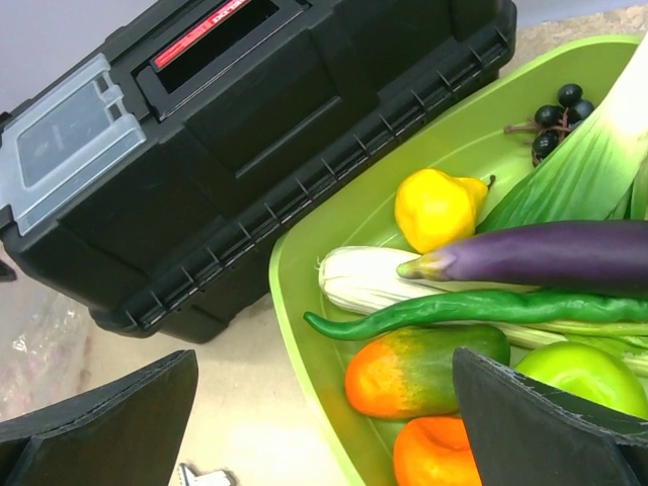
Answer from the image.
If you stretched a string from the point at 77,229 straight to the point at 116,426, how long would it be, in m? 0.232 metres or so.
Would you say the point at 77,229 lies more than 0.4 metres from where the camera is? no
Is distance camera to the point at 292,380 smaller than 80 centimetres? yes
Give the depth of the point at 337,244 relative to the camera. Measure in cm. Depth: 39.7 centimetres.
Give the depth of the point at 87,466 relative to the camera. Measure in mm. I'd say 79 millimetres.
